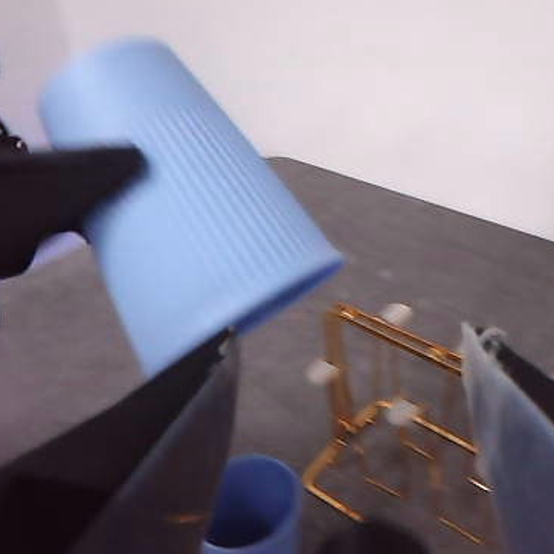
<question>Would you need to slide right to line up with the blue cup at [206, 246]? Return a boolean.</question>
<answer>false</answer>
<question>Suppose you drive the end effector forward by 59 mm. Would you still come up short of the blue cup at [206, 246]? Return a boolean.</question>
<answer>true</answer>
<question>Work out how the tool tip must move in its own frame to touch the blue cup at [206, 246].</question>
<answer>left: 63 mm; down: 42 mm; forward: 141 mm</answer>
